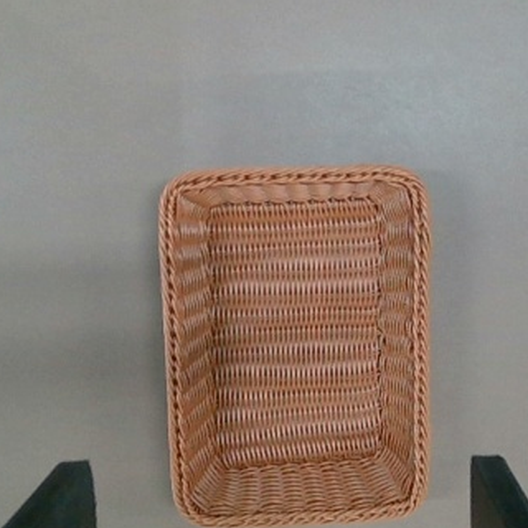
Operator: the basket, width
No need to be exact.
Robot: 24 cm.
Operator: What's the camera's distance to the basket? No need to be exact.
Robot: 64 cm.
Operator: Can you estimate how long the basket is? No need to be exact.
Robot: 34 cm.
